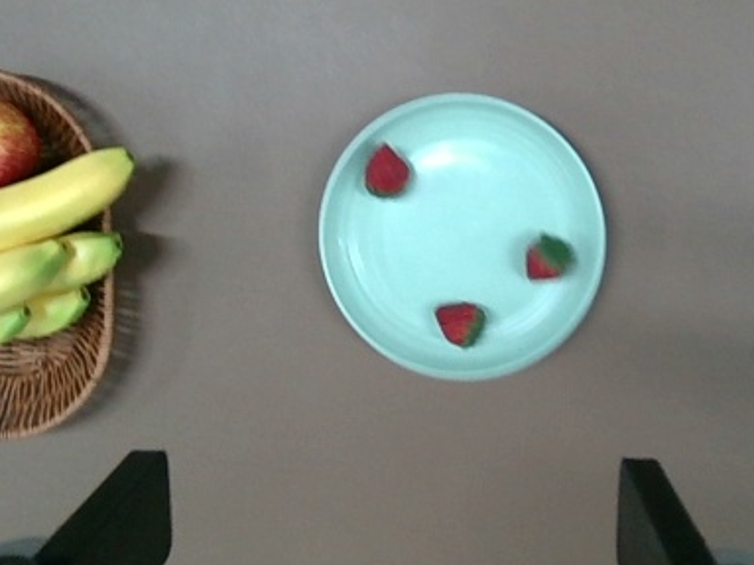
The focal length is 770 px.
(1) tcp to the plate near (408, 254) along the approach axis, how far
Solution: 38.9 cm
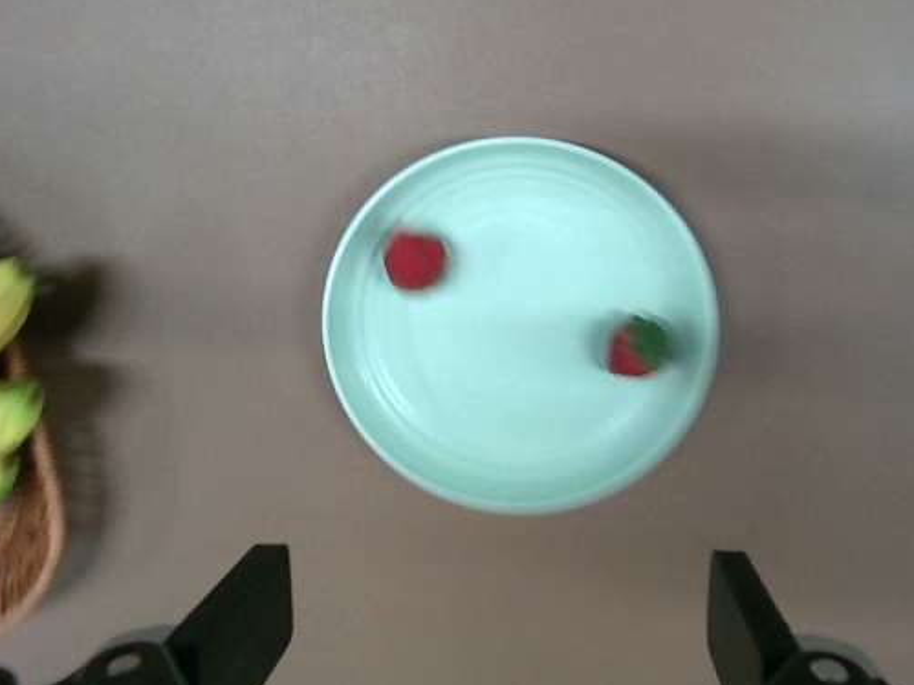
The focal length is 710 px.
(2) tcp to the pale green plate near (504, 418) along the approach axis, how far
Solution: 22.6 cm
